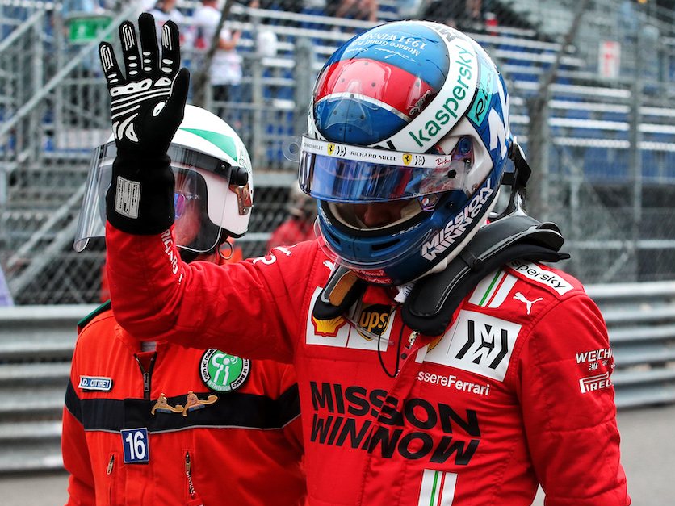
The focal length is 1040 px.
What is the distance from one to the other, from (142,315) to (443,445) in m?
0.64

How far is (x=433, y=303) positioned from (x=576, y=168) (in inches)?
286

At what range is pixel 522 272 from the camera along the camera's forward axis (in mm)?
2069

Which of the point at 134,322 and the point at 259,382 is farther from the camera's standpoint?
the point at 259,382

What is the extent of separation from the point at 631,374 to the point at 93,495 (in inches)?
272

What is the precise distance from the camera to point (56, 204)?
789cm

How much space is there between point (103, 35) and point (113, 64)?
21.1ft

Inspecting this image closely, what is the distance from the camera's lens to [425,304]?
2015 millimetres

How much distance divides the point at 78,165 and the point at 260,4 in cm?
309

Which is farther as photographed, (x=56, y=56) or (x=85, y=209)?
(x=56, y=56)

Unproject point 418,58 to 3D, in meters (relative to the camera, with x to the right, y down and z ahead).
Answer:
(0.16, -0.38, 2.04)

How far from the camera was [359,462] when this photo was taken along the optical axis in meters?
2.02

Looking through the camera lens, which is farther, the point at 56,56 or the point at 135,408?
the point at 56,56

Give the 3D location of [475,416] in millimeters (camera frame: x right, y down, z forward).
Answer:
(262, 313, 1979)

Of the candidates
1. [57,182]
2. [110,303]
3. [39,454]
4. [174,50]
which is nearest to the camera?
[174,50]

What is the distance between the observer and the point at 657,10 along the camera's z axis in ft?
51.1

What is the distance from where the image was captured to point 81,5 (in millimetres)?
8374

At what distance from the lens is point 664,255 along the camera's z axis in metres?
10.0

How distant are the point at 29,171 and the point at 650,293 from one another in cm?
534

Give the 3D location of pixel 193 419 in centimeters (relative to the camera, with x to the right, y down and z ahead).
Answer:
(-33, 39, 240)

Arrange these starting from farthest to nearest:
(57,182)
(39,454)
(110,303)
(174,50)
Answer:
(57,182), (39,454), (110,303), (174,50)

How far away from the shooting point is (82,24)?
8239 mm

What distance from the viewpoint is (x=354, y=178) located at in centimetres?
201
